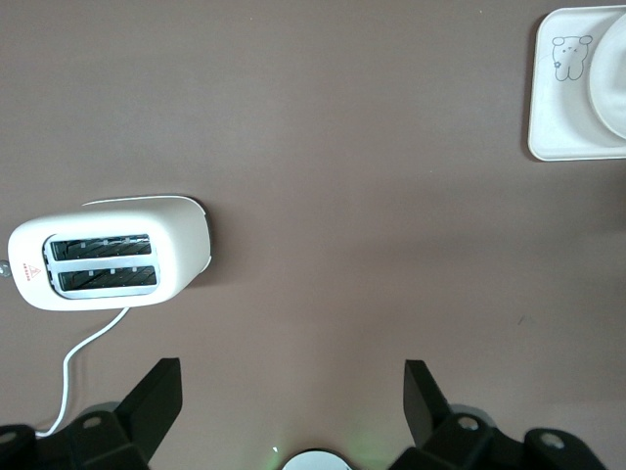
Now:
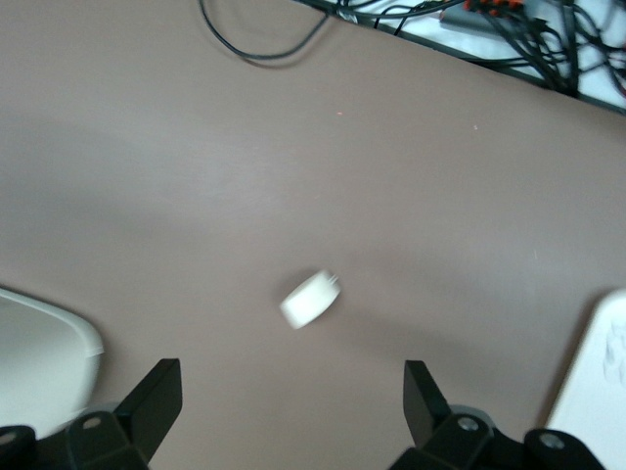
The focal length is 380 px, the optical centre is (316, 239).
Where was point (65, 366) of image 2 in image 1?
[191, 217]
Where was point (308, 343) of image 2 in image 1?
[343, 147]
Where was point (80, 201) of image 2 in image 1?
[144, 113]
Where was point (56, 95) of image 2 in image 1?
[90, 41]
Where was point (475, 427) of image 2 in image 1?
on the gripper
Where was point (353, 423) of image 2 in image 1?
[395, 191]
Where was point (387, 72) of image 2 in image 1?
out of view
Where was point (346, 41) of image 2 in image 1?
out of view
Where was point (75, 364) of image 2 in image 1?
[196, 218]
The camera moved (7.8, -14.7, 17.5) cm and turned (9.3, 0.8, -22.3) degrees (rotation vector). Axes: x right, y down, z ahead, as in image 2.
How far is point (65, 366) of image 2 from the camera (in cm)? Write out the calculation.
In image 1: (191, 217)
Lens distortion: small
Corrected for the turn = (191, 217) rotated by (-9.3, -0.8, 22.3) degrees = (192, 230)
Disparity in y = 230 − 366 = -136 px
Pixels from centre = 230 − 239 = -9 px
Depth = (focal length × move down − pixels from centre × move ahead) ÷ disparity = (380 × (-14.7) − (-9) × 17.5) ÷ (-136) = (-5586 − (-157.5)) ÷ (-136) = -5428.5 ÷ (-136) = 39.9 cm
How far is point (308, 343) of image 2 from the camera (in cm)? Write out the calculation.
In image 1: (343, 147)
Lens distortion: small
Corrected for the turn = (343, 147) rotated by (-9.3, -0.8, 22.3) degrees = (358, 224)
Disparity in y = 224 − 343 = -119 px
Pixels from centre = 224 − 239 = -15 px
Depth = (focal length × move down − pixels from centre × move ahead) ÷ disparity = (380 × (-14.7) − (-15) × 17.5) ÷ (-119) = (-5586 − (-262.5)) ÷ (-119) = -5323.5 ÷ (-119) = 44.7 cm
